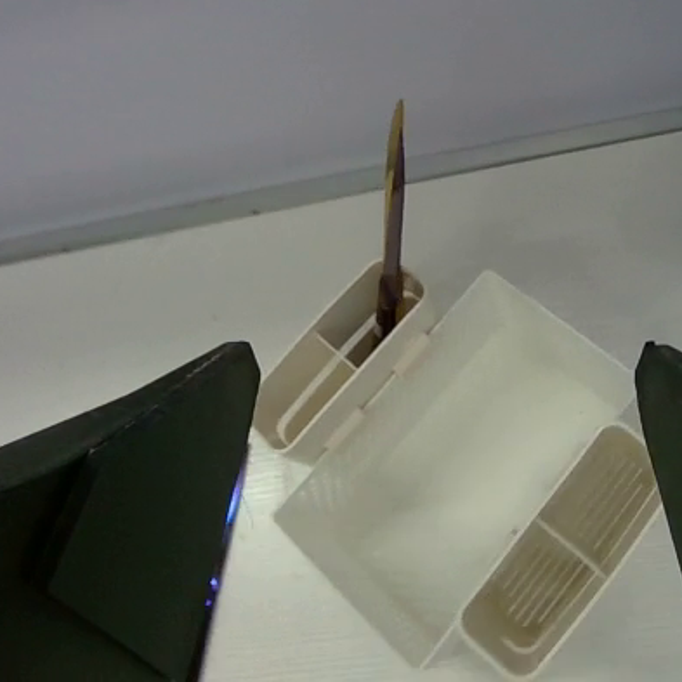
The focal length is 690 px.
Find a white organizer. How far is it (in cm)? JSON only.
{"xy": [476, 498], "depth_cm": 47.1}
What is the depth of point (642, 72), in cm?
54.8
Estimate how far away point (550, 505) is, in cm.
33.6
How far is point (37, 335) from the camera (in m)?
0.588
